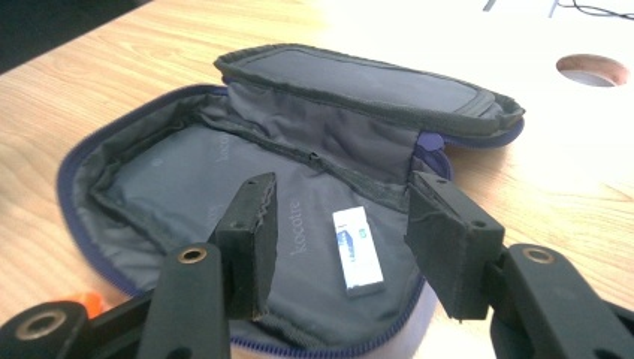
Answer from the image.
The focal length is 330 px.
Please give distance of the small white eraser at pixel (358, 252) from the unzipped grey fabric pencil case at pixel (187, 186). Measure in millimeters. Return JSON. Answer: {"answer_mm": 119}
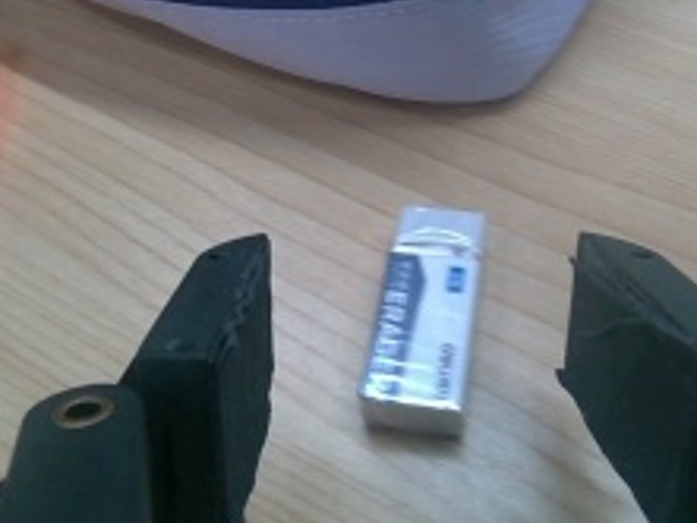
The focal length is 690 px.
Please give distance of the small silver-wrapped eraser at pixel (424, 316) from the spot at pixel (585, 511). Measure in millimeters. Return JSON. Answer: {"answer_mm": 42}
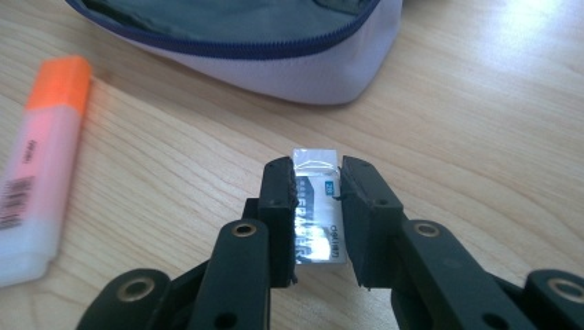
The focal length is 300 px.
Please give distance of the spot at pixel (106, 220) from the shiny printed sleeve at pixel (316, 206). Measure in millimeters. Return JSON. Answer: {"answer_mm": 93}
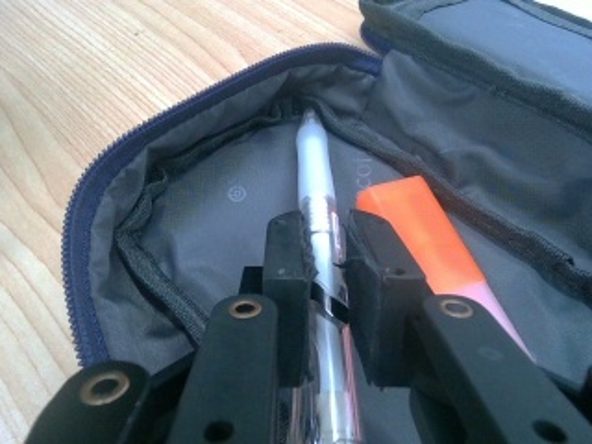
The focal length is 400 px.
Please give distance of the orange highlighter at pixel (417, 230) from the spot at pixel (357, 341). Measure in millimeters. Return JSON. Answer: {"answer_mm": 48}
